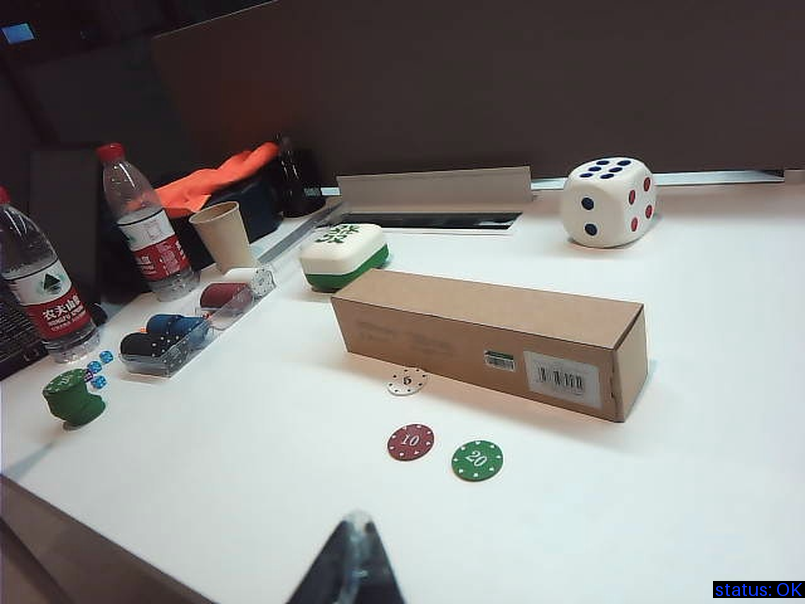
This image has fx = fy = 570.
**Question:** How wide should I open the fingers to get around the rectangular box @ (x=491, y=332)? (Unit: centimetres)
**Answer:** 9.1

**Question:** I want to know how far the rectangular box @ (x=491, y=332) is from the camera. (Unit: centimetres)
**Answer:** 46.2

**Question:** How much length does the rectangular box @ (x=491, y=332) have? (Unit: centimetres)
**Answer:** 29.2

